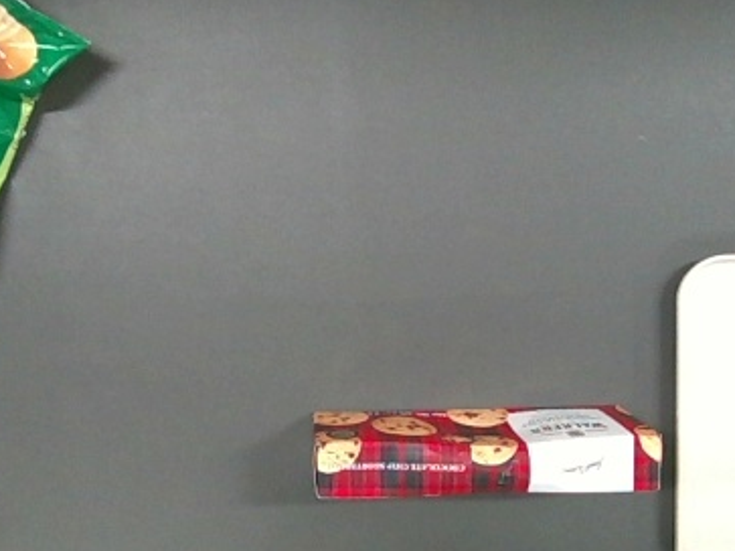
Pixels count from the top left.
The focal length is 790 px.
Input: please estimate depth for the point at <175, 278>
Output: It's about 59.0 centimetres away.
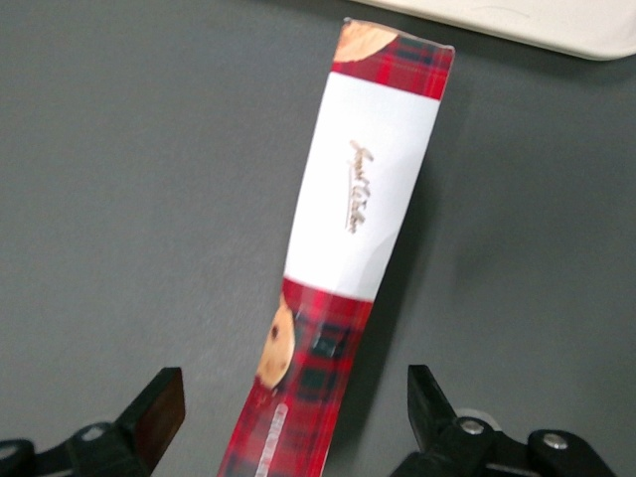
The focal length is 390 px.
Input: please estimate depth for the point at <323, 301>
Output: It's about 15.2 centimetres away.
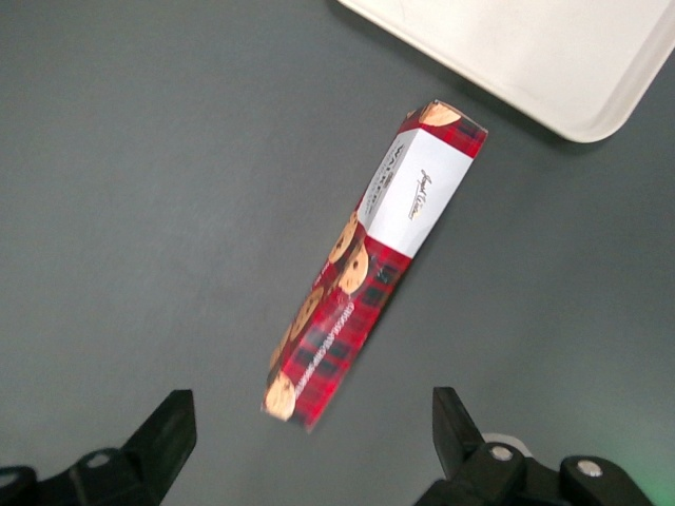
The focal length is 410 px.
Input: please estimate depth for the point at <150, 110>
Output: It's about 35.8 centimetres away.
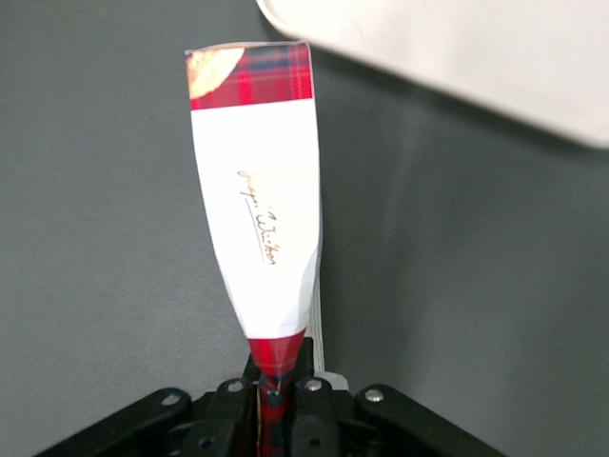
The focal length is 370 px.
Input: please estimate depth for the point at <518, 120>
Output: It's about 22.3 centimetres away.
